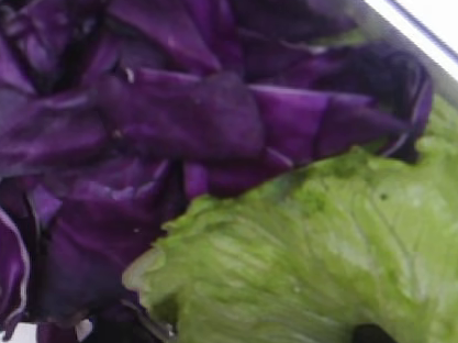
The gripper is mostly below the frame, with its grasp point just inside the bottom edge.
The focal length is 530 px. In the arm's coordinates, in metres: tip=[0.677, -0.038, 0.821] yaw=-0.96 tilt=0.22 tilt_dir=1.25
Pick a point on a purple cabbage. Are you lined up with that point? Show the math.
Purple cabbage: pixel (88, 101)
Going straight down, the gripper lands at: (239, 325)
Offset right in the picture ~ -0.036 m
Offset up in the picture ~ 0.050 m
Picture right, in the arm's axes = (cos(yaw), sin(yaw)) = (cos(-0.96), sin(-0.96)) = (0.574, -0.819)
Picture up, in the arm's axes = (-sin(yaw), cos(yaw)) = (0.819, 0.574)
Move = offset right * picture right + offset up * picture up = -0.036 * (0.574, -0.819) + 0.050 * (0.819, 0.574) = (0.020, 0.058) m
Goal = tip + move = (0.677, -0.038) + (0.020, 0.058) = (0.697, 0.020) m
Distance to move = sqrt(0.020**2 + 0.058**2) = 0.061 m
Lined up (within 0.02 m)? 0.061 >= 0.02, so no
